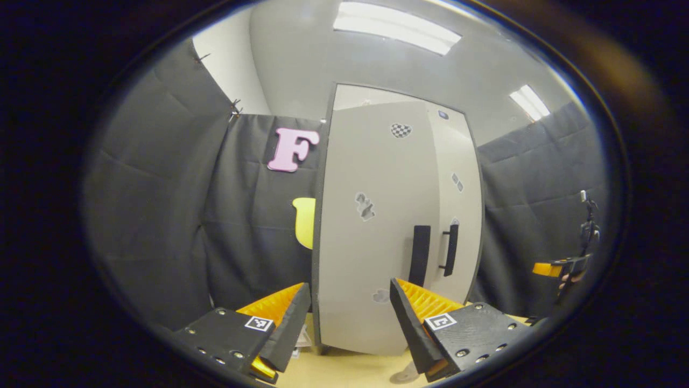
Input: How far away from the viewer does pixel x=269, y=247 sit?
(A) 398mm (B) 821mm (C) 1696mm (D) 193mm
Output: B
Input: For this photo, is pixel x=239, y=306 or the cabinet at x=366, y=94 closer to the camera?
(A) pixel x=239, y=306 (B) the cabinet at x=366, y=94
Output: B
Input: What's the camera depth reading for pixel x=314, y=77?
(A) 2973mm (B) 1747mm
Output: B
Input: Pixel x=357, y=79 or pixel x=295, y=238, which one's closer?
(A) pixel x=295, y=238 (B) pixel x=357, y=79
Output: A
